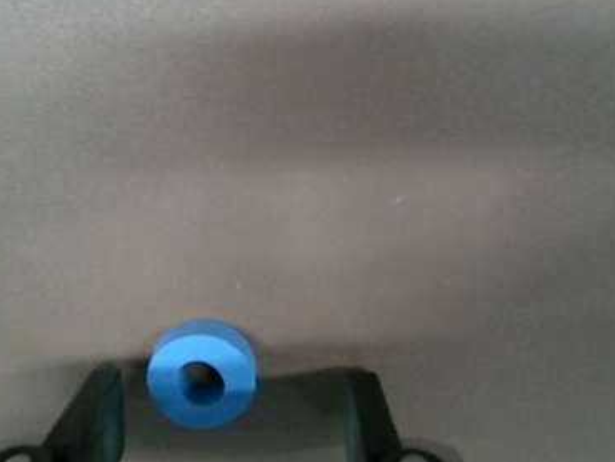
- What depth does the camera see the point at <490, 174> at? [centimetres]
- 14.2 cm
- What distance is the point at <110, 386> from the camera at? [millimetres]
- 150 mm
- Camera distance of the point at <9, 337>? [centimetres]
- 15.4 cm
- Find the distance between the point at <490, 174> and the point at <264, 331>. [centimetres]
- 6.3 cm
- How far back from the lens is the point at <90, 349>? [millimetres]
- 156 mm
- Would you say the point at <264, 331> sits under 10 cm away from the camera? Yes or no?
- no
